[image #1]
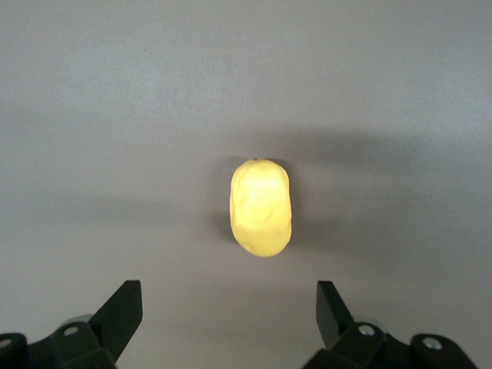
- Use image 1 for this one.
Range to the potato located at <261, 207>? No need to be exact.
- 8 in
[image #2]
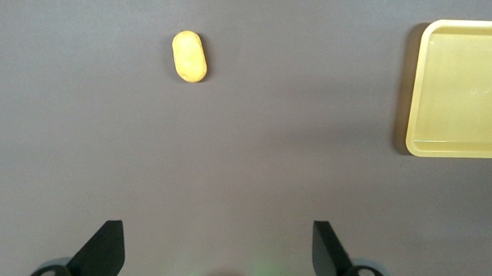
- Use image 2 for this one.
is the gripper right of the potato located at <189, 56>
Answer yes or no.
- Yes
